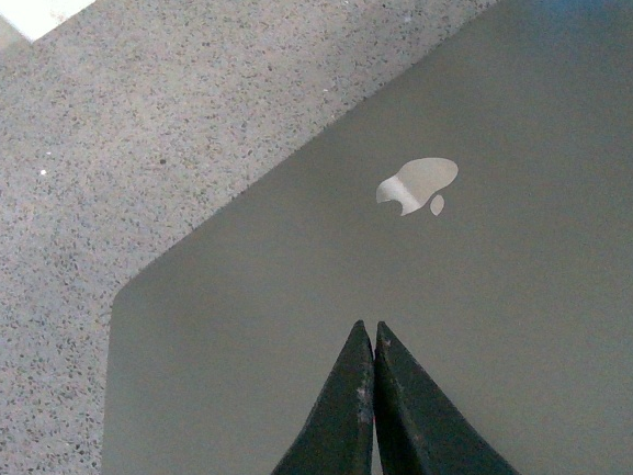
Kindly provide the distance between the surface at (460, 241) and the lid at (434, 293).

Roughly 2.9 centimetres.

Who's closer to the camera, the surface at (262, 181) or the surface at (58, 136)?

The surface at (262, 181).

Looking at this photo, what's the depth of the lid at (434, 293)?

Roughly 21.0 centimetres.

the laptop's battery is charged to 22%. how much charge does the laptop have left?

the laptop has 22% charge left.

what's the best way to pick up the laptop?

gently, by its edges

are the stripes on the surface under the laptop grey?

speckled

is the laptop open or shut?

shut

